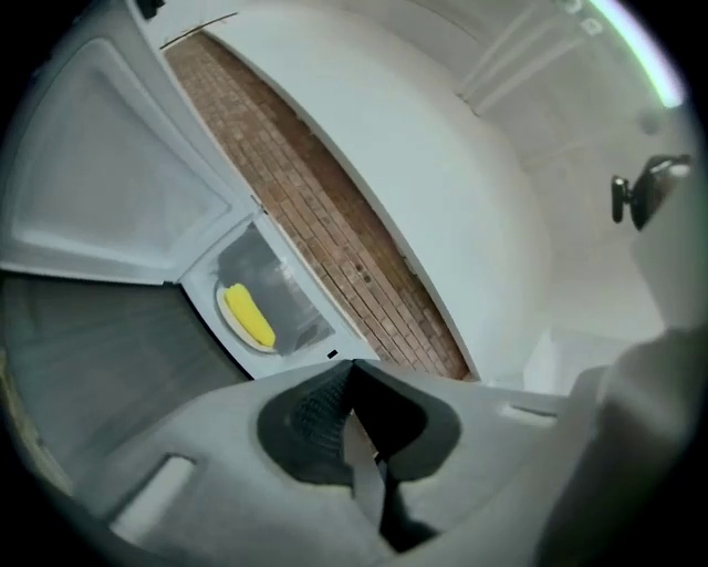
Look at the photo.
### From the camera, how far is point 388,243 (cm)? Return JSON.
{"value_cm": 83.6}

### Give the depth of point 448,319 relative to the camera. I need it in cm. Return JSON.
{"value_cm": 82.9}

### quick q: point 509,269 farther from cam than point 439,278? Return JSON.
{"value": true}

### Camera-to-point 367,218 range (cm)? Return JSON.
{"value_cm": 80.8}

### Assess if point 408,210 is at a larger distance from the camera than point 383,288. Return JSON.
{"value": false}

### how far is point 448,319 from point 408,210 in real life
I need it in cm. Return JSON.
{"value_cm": 60.6}

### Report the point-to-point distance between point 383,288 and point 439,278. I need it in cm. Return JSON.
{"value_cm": 28.5}

